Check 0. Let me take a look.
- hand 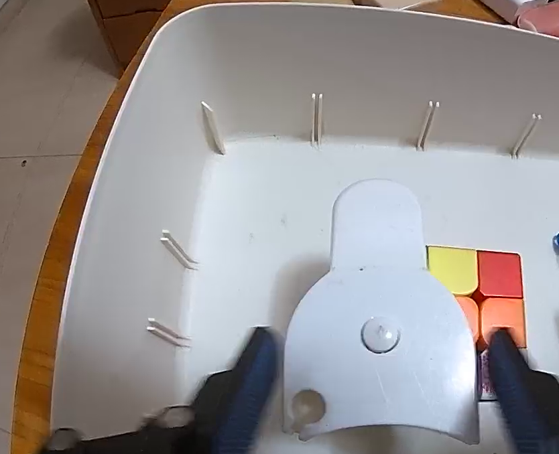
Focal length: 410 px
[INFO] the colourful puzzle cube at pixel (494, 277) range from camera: 13 cm
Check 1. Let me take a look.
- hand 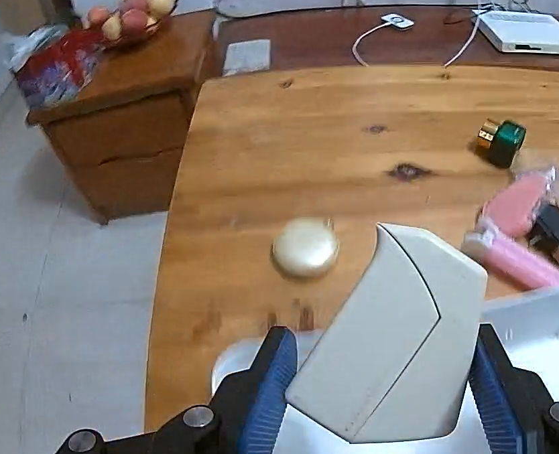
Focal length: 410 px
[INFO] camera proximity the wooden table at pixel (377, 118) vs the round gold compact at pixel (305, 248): The round gold compact
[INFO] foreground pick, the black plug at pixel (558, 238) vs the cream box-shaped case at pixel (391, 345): The cream box-shaped case
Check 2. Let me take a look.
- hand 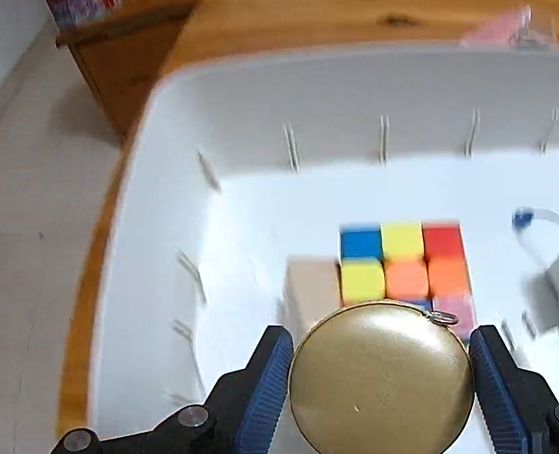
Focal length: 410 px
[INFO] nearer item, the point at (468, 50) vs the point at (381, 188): The point at (468, 50)
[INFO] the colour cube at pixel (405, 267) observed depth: 17 cm
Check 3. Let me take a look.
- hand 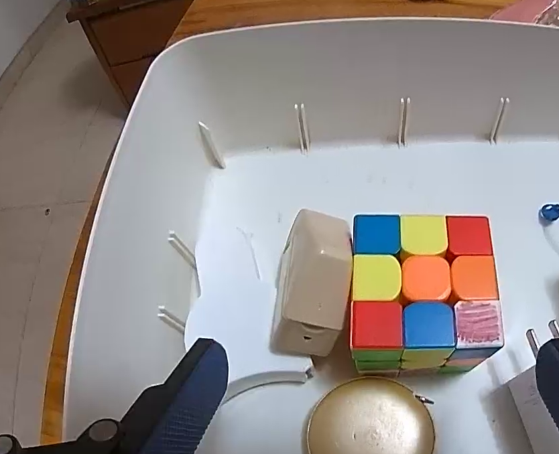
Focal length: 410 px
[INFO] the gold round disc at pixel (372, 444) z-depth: 15 cm
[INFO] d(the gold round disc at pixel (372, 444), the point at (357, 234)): 9 cm
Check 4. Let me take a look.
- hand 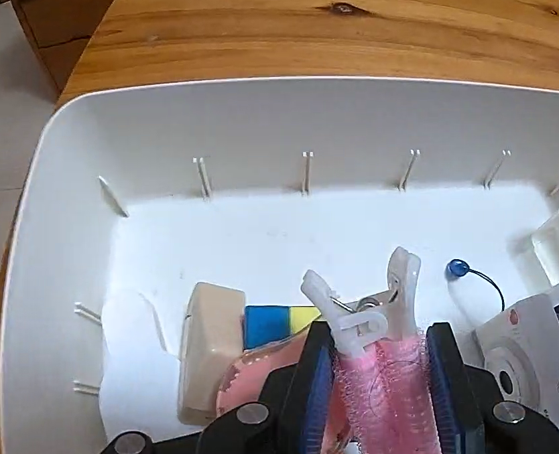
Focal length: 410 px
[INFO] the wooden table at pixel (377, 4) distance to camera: 34 cm
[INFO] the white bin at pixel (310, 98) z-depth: 18 cm
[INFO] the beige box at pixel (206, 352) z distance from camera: 15 cm
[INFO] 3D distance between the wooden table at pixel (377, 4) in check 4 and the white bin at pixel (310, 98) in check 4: 23 cm
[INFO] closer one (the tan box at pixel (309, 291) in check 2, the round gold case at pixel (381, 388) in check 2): The round gold case
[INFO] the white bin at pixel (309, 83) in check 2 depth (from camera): 22 cm
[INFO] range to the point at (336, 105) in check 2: 23 cm
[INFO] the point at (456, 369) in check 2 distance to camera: 10 cm
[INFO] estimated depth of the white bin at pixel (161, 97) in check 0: 16 cm
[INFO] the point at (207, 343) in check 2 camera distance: 20 cm
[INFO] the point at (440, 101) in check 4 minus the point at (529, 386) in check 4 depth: 4 cm
